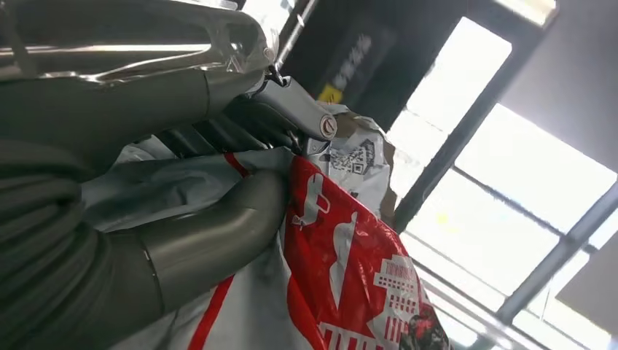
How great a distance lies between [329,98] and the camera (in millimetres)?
315

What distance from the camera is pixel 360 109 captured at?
30.8 centimetres

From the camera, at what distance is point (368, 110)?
0.31m
